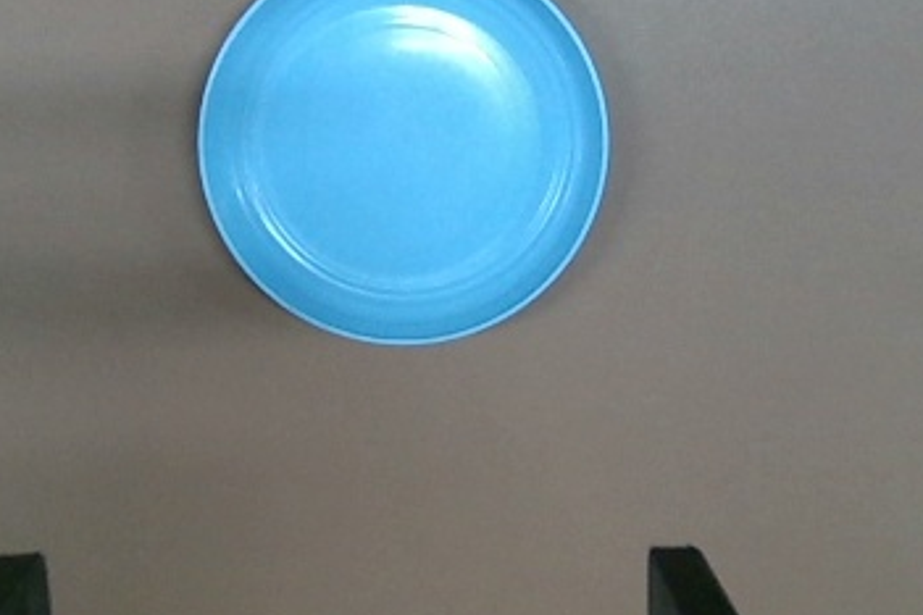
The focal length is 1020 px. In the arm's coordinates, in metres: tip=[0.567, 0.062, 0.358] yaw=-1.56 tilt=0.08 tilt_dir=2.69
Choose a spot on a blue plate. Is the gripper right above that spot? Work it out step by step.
Blue plate: pixel (403, 130)
Spot straight below the gripper: (415, 180)
Error right in the image ≈ -0.006 m
Error up in the image ≈ 0.025 m
Image right, in the arm's axes = (cos(yaw), sin(yaw)) = (cos(-1.56), sin(-1.56)) = (0.011, -1.000)
Image up, in the arm's axes = (-sin(yaw), cos(yaw)) = (1.000, 0.011)
Move = error right × image right + error up × image up = -0.006 × (0.011, -1.000) + 0.025 × (1.000, 0.011) = (0.025, 0.006) m
New position = tip + move = (0.567, 0.062) + (0.025, 0.006) = (0.592, 0.068) m
Distance to move = √(0.025² + 0.006²) = 0.026 m
Lined up (within 0.02 m)? 0.026 ≥ 0.02, so no
